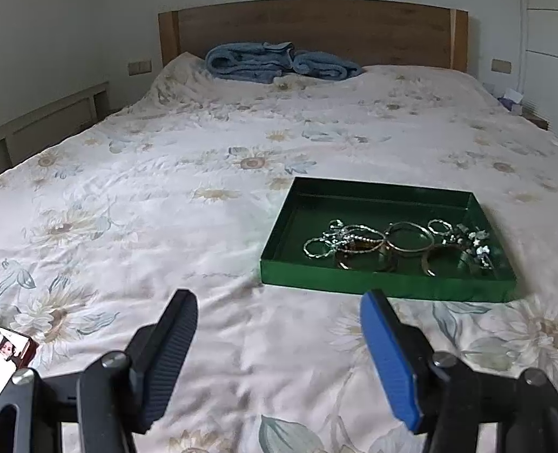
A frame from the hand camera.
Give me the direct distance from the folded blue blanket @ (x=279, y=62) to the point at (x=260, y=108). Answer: 17.5 inches
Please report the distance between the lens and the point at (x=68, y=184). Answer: 25.0 inches
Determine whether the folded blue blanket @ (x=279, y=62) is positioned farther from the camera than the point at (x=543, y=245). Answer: Yes
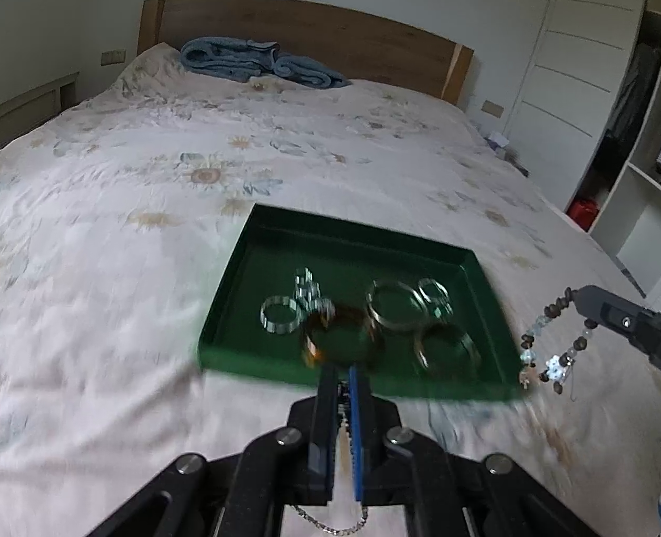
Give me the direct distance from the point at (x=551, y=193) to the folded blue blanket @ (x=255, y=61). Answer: 67.1 inches
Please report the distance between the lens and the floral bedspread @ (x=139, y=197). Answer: 16.0 inches
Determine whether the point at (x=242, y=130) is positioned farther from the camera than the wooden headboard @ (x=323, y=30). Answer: No
